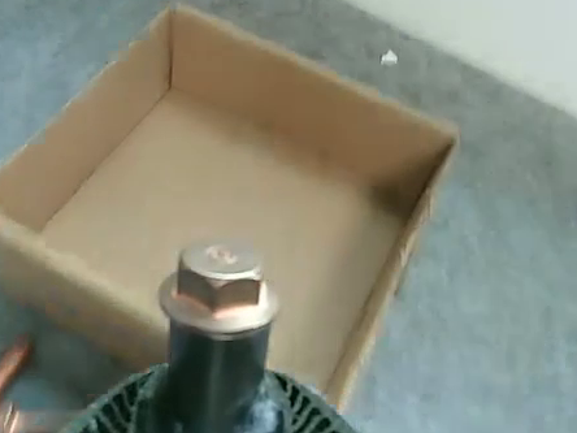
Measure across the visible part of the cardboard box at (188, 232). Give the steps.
Real size ≈ 15.8 cm
Opposite edges: (129, 363), (273, 45)
Apparent size = √((273 − 129)² + (363 − 45)²) = 349 px
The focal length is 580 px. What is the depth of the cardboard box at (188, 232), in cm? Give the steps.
Distance = focal length × real size / apparent size = 580 × 15.8 / 349 = 26.3 cm
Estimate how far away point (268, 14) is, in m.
0.370
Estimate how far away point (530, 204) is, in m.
0.315
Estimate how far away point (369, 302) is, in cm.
25.6
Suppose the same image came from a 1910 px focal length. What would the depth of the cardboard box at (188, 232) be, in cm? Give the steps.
Distance = focal length × real size / apparent size = 1910 × 15.8 / 349 = 86.5 cm
